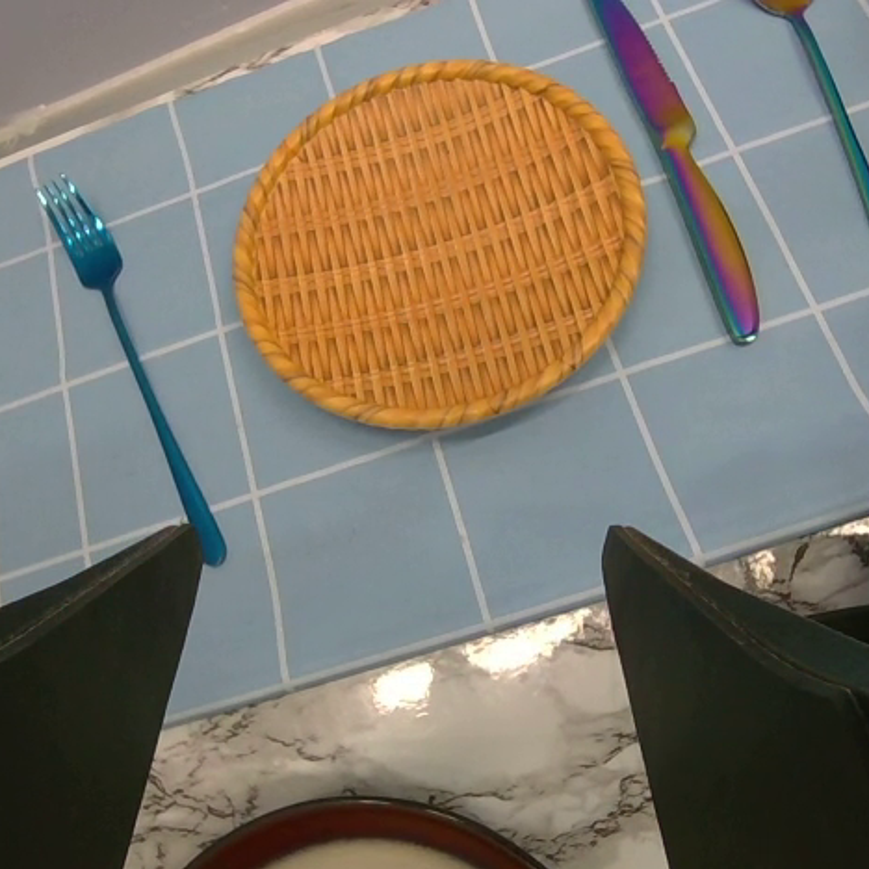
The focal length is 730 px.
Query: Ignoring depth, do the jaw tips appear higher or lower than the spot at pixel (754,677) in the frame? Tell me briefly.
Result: The jaw tips are higher in the frame.
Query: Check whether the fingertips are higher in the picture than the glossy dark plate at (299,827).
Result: Yes.
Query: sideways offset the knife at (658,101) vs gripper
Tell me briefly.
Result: About 4.3 inches right.
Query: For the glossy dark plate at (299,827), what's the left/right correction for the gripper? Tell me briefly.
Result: My estimate is 1.6 inches left.
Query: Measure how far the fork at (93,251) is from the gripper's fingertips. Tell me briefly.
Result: Around 11.3 inches, I'd say.
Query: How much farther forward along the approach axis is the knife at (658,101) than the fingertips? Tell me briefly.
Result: 10.0 inches.
